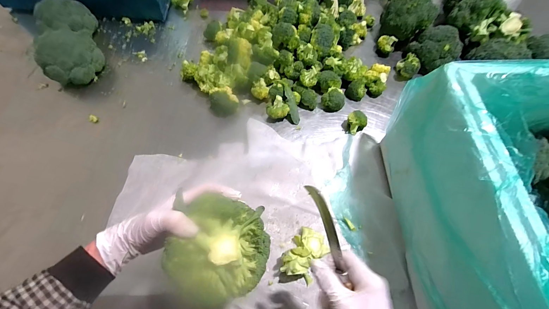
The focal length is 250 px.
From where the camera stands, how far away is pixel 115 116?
627 mm

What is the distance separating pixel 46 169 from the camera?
0.567 metres

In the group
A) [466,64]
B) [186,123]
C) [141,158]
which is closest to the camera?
[466,64]

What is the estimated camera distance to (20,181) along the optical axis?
553mm

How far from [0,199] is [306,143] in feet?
2.210

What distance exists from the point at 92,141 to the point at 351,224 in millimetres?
625

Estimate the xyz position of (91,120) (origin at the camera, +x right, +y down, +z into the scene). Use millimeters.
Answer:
(-445, -82, 610)

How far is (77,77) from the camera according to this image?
625 millimetres

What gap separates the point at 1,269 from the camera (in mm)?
495

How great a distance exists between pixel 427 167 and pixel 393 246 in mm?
183

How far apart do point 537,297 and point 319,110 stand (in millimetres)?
505

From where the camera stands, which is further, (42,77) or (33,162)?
(42,77)

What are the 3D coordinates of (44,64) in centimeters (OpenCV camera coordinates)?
(-53.7, -21.1, 58.8)

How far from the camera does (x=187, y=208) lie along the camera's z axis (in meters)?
0.324

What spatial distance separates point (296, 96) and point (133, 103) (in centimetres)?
41.8

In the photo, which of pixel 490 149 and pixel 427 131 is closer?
pixel 490 149

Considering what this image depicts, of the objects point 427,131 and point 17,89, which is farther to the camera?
point 17,89

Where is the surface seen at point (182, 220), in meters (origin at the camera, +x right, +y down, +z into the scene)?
(-0.108, 0.078, 0.294)

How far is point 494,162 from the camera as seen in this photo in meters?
0.317

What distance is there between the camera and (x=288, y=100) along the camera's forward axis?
0.628 meters

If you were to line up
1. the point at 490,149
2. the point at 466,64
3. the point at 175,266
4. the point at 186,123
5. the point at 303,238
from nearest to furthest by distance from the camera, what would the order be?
1. the point at 175,266
2. the point at 490,149
3. the point at 466,64
4. the point at 303,238
5. the point at 186,123

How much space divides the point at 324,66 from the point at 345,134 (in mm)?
200

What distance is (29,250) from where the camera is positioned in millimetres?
508
